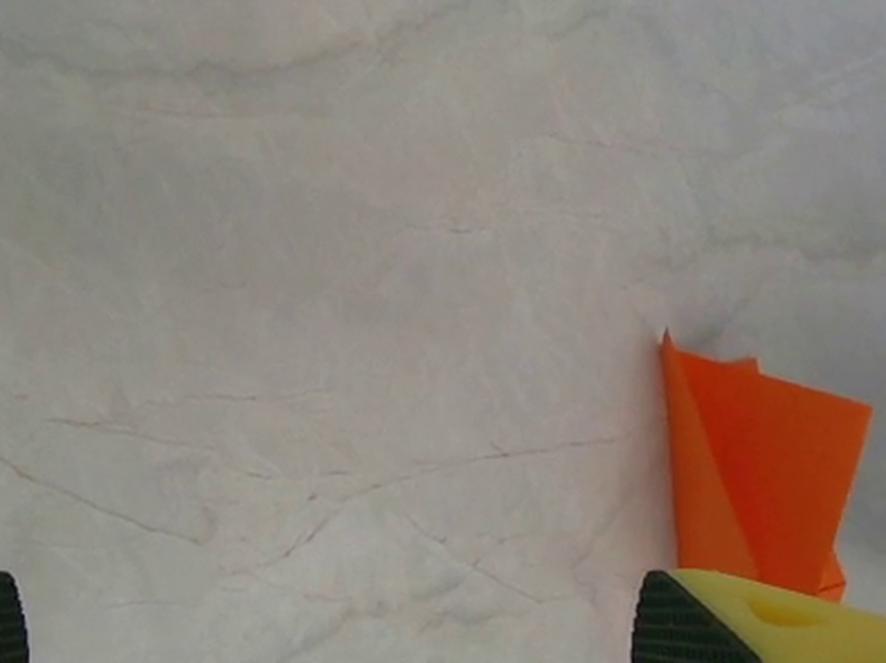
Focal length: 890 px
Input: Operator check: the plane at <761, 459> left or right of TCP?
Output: right
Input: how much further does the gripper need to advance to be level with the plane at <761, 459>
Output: 19.0cm
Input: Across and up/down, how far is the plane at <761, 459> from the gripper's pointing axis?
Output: 16.0cm to the right / 12.5cm down
